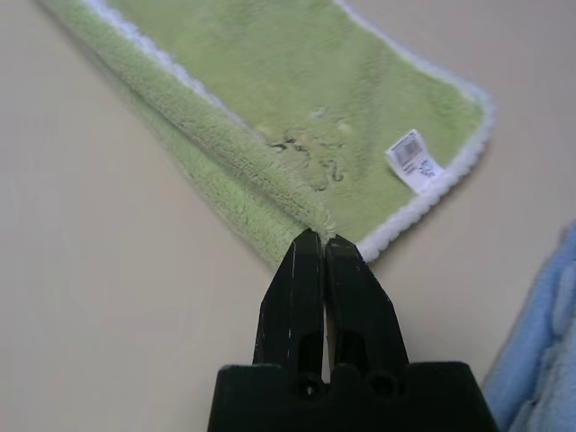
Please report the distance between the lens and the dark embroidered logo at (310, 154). 18.1 cm
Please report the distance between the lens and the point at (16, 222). 16.3 cm
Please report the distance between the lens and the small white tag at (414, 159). 18.4 cm
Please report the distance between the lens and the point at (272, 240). 14.9 cm
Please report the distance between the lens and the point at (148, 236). 16.9 cm
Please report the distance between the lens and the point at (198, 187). 18.4 cm
